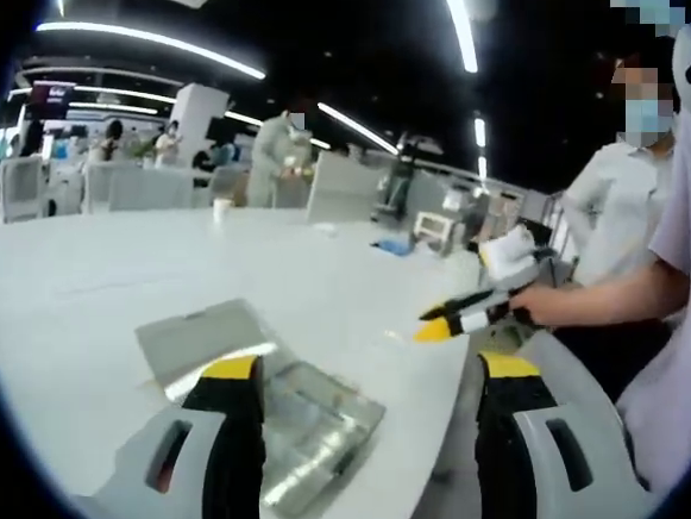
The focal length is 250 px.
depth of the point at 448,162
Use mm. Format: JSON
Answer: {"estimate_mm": 5274}
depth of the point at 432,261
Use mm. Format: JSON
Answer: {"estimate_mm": 1136}
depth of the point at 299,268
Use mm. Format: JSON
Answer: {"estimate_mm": 685}
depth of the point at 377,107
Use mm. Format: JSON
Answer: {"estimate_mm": 4201}
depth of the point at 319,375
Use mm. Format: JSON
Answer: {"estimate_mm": 267}
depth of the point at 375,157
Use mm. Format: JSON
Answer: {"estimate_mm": 5216}
